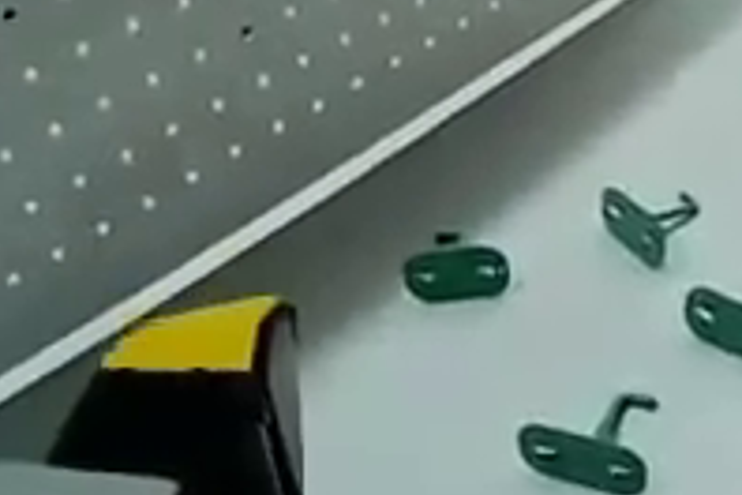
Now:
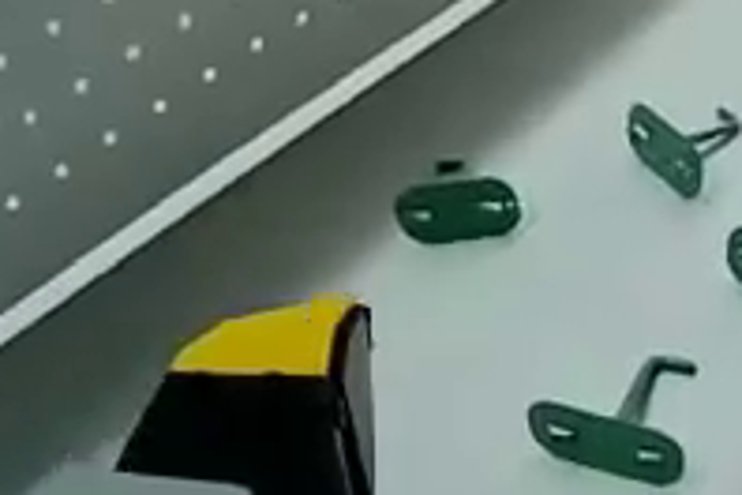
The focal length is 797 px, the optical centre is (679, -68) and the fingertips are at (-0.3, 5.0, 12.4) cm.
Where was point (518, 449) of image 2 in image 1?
[509, 467]
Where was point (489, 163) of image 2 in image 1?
[482, 234]
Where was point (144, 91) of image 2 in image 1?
[177, 164]
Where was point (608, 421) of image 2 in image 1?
[586, 441]
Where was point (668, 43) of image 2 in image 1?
[638, 136]
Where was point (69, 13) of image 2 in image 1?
[93, 105]
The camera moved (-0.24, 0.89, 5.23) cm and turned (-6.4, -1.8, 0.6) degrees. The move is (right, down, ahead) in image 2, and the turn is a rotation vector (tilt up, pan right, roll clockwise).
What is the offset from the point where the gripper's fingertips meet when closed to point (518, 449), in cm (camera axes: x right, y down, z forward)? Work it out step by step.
Match in image 1: (509, 467)
Lens distortion: too large to triangulate
Estimated depth ≈ 19.0 cm
Right of the camera ≈ -4.6 cm
Down from the camera ≈ 14.8 cm
From the fingertips = (right, down, depth) - fingertips = (-4.6, 14.8, 19.0) - (-0.3, 5.0, 12.4) = (-4.3, 9.8, 6.6) cm
Would the fingertips close on that exact spot? no
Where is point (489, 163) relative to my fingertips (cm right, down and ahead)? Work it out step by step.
Match in image 1: (482, 234)
Lens distortion: too large to triangulate
Estimated depth ≈ 30.2 cm
Right of the camera ≈ -7.6 cm
Down from the camera ≈ 9.2 cm
From the fingertips = (right, down, depth) - fingertips = (-7.6, 9.2, 30.2) - (-0.3, 5.0, 12.4) = (-7.3, 4.2, 17.8) cm
Would the fingertips close on that exact spot? no
